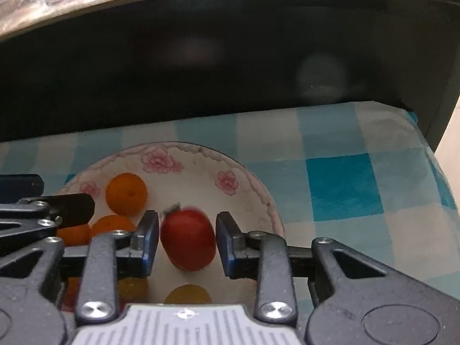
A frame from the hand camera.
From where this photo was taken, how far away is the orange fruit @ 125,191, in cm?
That's 22.3 cm.
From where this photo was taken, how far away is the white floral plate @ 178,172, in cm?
That's 23.8 cm.
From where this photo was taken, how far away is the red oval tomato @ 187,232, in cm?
That's 12.9 cm.
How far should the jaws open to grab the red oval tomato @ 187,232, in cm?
2.4 cm
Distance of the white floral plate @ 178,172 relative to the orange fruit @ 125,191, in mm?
Around 44 mm.
